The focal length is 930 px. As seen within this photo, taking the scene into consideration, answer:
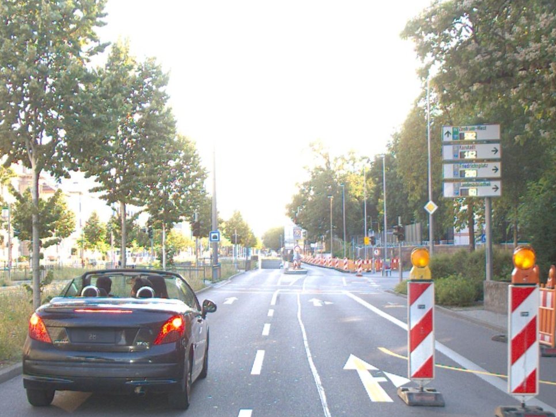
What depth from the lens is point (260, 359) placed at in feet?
44.9

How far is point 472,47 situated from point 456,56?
1.88 metres

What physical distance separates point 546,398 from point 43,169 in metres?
10.9

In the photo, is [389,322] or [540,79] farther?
[540,79]

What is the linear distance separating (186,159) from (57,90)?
18865 mm

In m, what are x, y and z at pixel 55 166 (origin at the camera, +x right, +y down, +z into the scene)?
(-4.47, -0.80, 18.51)

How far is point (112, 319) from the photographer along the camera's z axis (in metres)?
8.69

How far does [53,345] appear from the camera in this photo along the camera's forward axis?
866cm

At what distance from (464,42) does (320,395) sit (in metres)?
16.0

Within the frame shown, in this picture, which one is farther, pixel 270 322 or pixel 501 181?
pixel 501 181

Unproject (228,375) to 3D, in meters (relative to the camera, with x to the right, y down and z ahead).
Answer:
(-0.64, 2.06, 11.89)

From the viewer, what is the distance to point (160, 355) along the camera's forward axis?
8762mm

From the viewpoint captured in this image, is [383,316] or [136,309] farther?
[383,316]

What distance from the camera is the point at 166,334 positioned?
8.88 m

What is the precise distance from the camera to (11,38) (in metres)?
17.9

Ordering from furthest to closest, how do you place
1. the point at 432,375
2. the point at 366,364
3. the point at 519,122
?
the point at 519,122 → the point at 366,364 → the point at 432,375

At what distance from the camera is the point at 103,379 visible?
27.9 feet

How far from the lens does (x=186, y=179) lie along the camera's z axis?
123 feet

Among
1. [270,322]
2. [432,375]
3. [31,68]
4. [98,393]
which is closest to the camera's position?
[98,393]

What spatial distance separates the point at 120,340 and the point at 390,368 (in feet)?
18.2

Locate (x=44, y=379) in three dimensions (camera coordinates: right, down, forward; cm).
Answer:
(-220, 153, 857)

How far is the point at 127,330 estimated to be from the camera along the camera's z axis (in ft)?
28.4

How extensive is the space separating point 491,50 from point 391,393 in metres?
15.4
